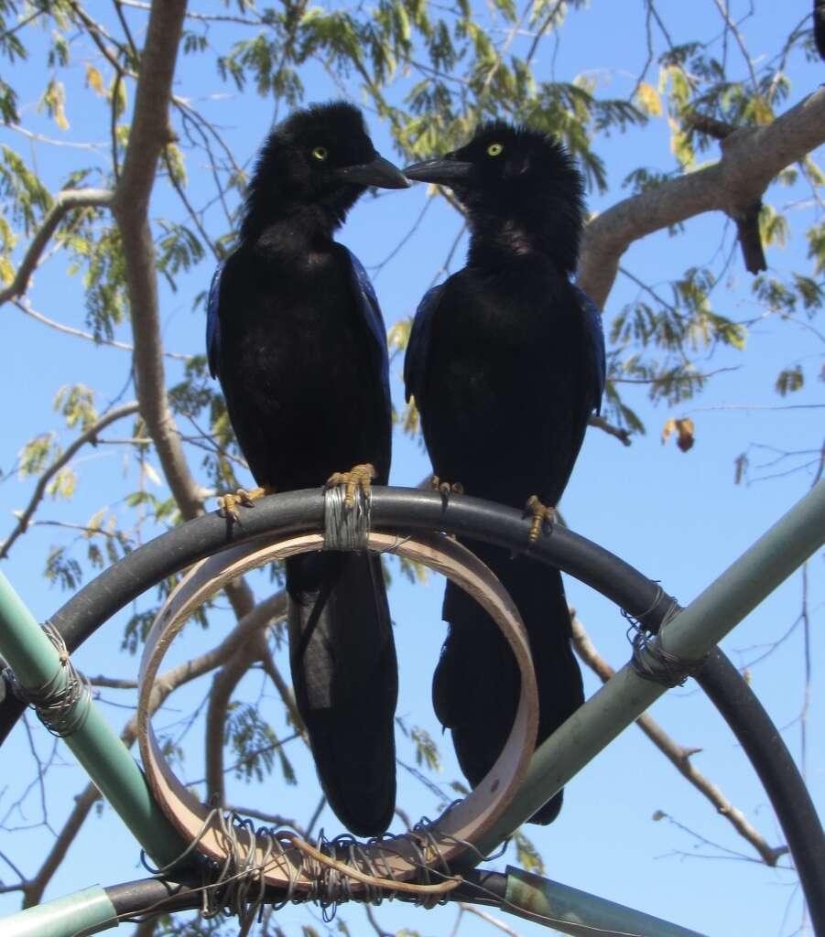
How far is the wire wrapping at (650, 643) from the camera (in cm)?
292.0
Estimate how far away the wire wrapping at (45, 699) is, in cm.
269.9
